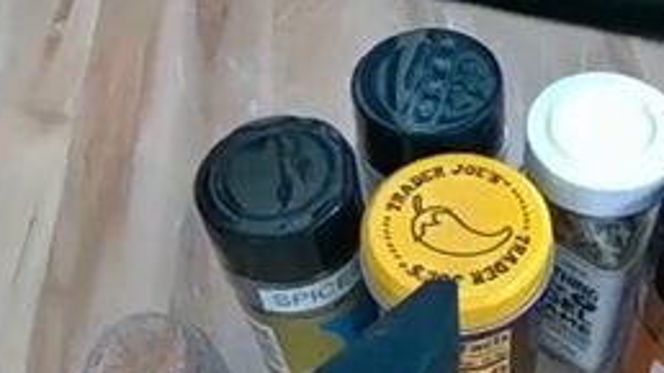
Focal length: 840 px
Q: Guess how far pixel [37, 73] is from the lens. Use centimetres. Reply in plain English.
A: Pixel [37, 73] appears at a camera distance of 43.5 cm.
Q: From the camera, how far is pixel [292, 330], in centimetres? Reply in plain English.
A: Pixel [292, 330] lies at roughly 25.4 cm from the camera.
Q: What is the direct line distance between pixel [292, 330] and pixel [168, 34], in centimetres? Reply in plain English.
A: distance from pixel [292, 330] to pixel [168, 34] is roughly 23.2 cm
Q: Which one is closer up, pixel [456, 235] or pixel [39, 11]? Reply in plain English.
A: Comparing pixel [456, 235] and pixel [39, 11], the smaller distance from the camera belongs to pixel [456, 235].
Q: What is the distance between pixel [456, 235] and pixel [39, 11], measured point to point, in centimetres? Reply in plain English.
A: From pixel [456, 235] to pixel [39, 11] it is 33.1 cm.
